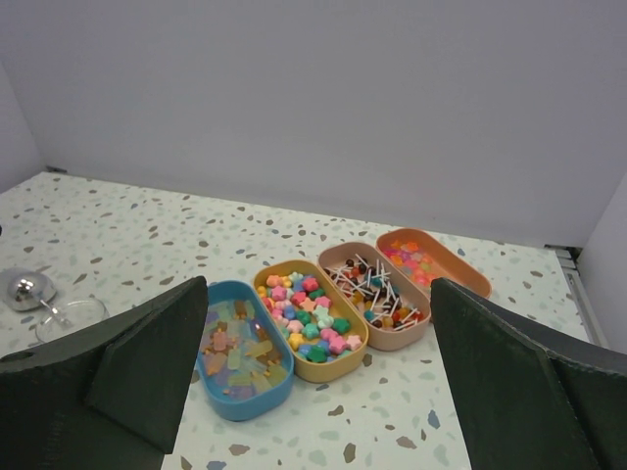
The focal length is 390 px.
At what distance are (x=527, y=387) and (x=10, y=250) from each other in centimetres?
81.3

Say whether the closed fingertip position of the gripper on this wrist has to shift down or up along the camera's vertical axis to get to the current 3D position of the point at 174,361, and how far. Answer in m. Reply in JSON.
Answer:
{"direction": "down", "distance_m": 0.019}

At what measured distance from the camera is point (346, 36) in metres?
0.600

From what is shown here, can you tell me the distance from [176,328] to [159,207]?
72.0 cm

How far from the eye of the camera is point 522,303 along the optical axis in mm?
580

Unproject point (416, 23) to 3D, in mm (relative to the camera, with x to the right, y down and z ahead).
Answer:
(142, -323, 567)

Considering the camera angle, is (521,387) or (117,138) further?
(117,138)

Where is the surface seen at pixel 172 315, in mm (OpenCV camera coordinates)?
(-45, 22, 115)

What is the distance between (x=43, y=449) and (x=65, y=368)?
0.044ft

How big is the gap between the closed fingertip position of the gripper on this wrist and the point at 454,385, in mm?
59

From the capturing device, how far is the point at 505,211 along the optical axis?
2.305 feet

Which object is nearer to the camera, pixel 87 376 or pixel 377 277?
pixel 87 376

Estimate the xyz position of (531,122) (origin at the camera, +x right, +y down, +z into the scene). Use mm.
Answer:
(334, -188, 608)

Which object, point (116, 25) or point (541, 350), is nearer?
point (541, 350)

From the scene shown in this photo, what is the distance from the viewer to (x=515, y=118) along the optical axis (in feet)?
1.999

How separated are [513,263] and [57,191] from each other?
3.019 ft

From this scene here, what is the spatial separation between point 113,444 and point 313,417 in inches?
14.98

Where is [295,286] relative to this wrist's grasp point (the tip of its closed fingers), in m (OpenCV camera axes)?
(-0.037, 0.049, 0.424)

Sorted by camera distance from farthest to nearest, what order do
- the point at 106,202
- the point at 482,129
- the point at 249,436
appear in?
the point at 106,202, the point at 482,129, the point at 249,436

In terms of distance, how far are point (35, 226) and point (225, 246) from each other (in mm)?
367

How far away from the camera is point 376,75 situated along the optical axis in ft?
2.047

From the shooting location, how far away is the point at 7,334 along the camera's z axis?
50.9cm

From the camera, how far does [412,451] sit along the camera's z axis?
0.401 m

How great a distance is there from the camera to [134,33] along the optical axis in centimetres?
68.1

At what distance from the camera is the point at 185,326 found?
0.413 ft

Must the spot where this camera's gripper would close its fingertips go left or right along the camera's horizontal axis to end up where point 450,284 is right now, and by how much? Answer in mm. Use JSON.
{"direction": "right", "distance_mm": 45}

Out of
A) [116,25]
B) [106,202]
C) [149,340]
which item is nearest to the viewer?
[149,340]
